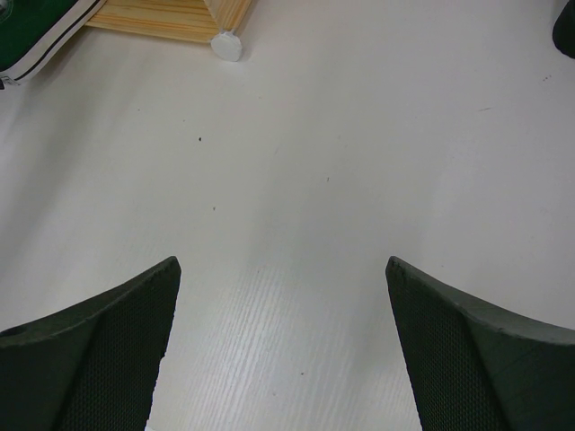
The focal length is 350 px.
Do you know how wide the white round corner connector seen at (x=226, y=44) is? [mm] approximately 34 millimeters
